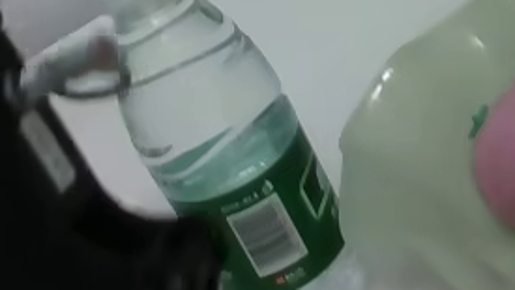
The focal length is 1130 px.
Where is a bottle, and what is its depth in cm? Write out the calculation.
Pixel: (221, 145)
Edges: (149, 169), (288, 100)
Span in pixels = sqrt((288 - 149)**2 + (169 - 100)**2) = 155 px
True span ~ 5.8 cm
Distance = focal length * true span / span in pixels = 1130 * 5.8 / 155 = 42.3 cm
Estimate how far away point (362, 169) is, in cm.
46.2
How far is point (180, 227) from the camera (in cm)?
34.1
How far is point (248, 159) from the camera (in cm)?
42.0
